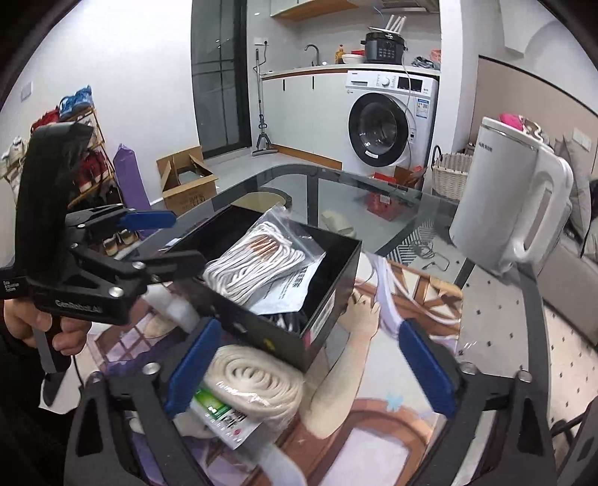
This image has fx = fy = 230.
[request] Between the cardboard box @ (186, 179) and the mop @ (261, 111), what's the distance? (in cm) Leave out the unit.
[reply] 142.3
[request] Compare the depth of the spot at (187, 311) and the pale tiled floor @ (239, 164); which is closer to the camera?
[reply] spot at (187, 311)
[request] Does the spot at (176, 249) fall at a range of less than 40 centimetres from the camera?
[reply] yes
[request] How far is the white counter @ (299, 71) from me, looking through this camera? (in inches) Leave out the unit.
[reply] 58.0
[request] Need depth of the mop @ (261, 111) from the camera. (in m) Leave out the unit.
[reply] 2.040
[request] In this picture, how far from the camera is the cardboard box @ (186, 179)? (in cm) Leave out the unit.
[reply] 115.7
